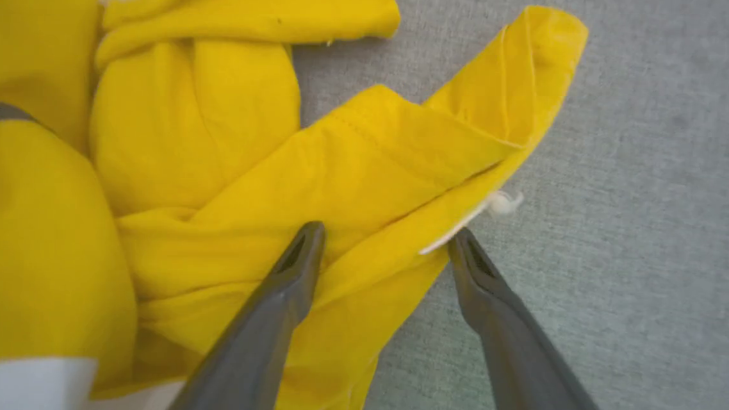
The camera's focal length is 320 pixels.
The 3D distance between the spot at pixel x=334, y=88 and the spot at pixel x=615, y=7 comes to 4 in.
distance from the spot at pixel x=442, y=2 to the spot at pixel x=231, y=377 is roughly 5 in
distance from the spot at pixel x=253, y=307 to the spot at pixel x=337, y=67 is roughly 3 in
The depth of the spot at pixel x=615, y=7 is 4 in.
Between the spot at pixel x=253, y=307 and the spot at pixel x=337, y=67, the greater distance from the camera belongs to the spot at pixel x=337, y=67.
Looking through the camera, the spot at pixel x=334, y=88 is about 4 in away.
